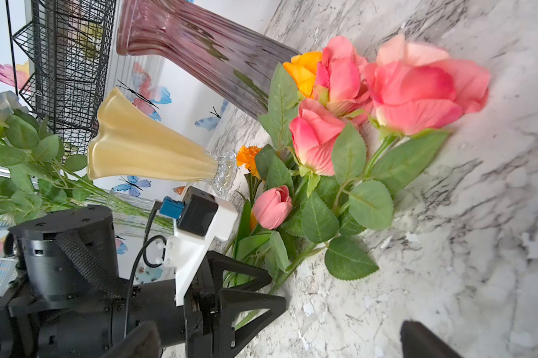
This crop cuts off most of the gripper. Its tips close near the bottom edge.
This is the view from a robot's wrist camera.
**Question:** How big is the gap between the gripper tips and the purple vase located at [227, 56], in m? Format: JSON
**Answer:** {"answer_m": 0.290}

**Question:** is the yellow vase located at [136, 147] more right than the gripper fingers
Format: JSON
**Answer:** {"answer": false}

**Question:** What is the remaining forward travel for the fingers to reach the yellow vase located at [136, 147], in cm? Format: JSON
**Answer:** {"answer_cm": 31.8}

